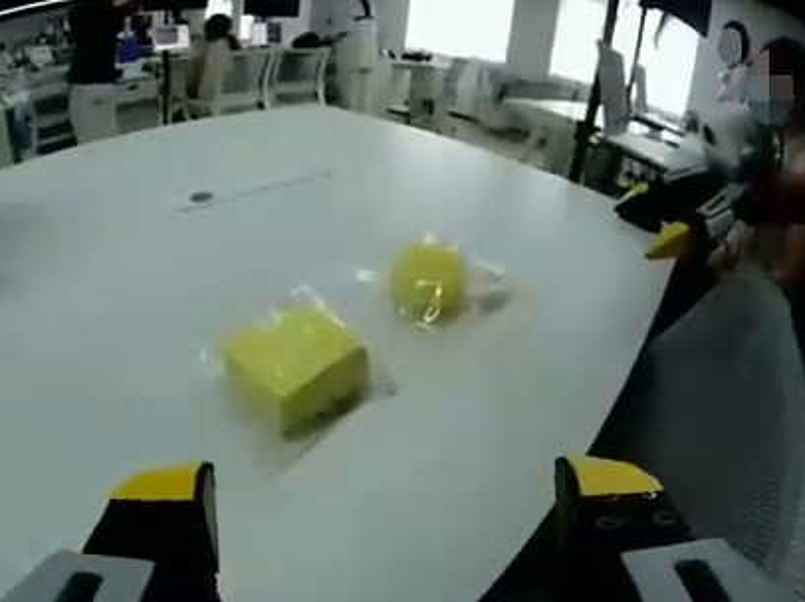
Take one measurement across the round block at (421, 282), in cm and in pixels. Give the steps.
Actual size ≈ 7.5 cm
Edge pixels: (389, 282), (466, 282)
Size in the image = 466 - 389 = 77 px
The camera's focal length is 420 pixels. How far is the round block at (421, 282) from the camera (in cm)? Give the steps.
Depth = focal length * actual size / size in the image = 420 * 7.5 / 77 = 40.9 cm
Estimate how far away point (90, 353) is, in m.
0.298
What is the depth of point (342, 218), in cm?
57.3
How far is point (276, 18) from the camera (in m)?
3.317
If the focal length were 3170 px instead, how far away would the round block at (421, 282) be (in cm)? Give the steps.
Depth = focal length * actual size / size in the image = 3170 * 7.5 / 77 = 308.8 cm
